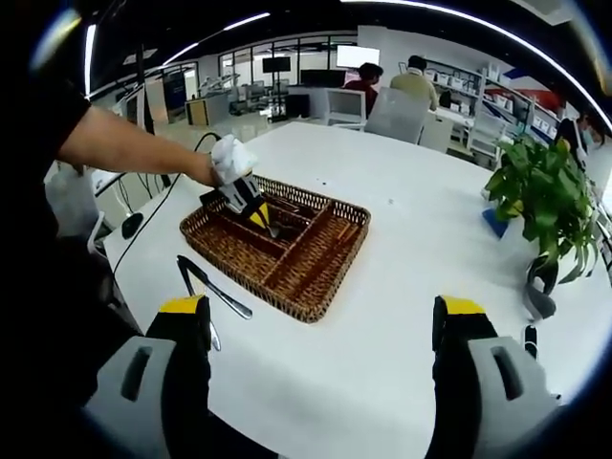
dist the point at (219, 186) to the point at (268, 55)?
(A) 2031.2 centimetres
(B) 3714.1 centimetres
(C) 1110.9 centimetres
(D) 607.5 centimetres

D

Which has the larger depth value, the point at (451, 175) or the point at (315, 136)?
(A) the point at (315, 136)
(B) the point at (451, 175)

A

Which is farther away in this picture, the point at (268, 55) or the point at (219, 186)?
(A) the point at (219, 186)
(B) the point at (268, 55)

B

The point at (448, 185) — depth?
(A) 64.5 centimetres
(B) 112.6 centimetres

A

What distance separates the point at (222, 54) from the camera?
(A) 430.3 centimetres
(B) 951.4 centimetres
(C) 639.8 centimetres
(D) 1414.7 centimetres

A

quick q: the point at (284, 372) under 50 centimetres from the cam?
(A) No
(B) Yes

B

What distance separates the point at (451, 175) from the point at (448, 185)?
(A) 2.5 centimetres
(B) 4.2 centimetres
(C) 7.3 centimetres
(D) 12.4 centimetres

D

